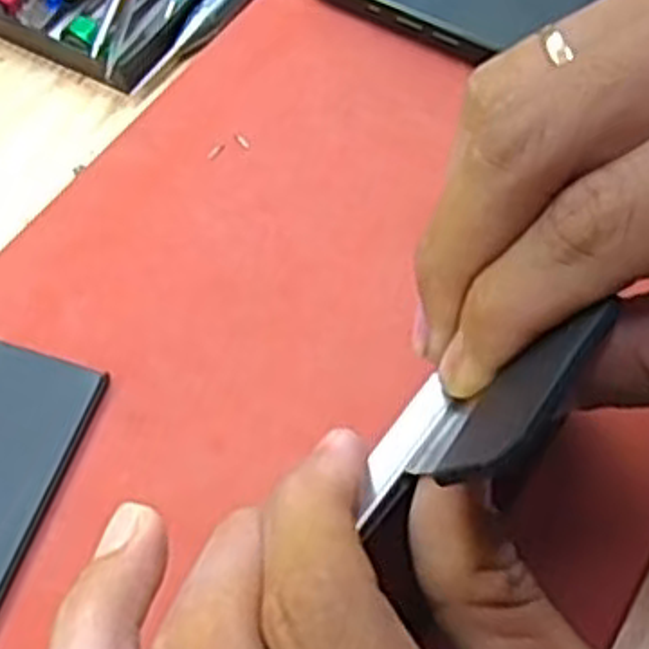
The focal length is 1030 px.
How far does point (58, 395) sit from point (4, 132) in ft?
0.352

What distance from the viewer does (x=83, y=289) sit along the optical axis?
0.297 metres

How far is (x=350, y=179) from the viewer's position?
315mm

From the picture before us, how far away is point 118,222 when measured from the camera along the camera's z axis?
0.307 metres

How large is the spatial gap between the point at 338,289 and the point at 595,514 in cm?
9.0

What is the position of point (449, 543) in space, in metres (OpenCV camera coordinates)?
(0.022, 0.038, 0.191)

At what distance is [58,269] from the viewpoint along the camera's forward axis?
0.300 meters

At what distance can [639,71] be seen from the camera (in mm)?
170

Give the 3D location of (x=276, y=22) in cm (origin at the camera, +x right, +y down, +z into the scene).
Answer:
(-1.7, -10.5, 34.7)

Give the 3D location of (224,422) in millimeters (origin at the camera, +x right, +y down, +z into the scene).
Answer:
(-27, 25, 279)

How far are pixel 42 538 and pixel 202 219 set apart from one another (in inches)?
3.96

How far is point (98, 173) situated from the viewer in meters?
0.317

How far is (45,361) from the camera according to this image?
28.0 centimetres

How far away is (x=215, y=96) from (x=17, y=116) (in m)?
0.069

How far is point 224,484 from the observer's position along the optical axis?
27.1 cm

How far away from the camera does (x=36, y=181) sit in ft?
1.066
